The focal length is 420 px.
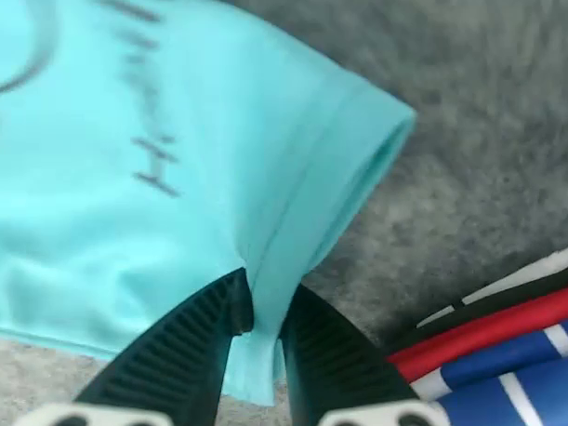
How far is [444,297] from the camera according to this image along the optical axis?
0.174m

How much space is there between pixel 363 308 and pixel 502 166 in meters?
0.078

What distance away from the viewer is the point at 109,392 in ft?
0.261

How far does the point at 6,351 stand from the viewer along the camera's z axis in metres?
0.213

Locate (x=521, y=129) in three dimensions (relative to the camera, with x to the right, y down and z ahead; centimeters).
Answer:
(7.6, -2.7, 13.7)

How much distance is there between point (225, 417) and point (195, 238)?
11.9cm

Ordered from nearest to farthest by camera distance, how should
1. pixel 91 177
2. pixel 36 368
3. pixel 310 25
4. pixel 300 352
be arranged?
pixel 300 352 < pixel 310 25 < pixel 91 177 < pixel 36 368

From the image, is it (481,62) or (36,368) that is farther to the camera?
(36,368)

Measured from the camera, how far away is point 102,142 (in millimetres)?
150

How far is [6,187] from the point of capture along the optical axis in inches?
6.22

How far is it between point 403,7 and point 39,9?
11.2 centimetres

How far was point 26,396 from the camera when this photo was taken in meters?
0.234

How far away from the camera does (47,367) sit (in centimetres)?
21.8

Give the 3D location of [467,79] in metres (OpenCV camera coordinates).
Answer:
(0.056, -0.041, 0.130)

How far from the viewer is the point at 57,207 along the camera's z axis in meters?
0.161

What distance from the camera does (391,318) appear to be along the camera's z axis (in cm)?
18.3

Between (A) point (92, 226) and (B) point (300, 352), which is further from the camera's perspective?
(A) point (92, 226)

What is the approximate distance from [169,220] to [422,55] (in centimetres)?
10.5

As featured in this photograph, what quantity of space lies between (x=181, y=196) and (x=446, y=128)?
9.5 centimetres

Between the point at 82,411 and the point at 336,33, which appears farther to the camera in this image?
the point at 336,33

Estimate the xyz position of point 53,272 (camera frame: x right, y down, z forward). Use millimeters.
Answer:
(-95, 24, 172)

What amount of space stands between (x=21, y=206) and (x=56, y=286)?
1.43 inches

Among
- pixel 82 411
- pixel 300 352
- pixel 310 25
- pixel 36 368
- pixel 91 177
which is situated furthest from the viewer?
pixel 36 368
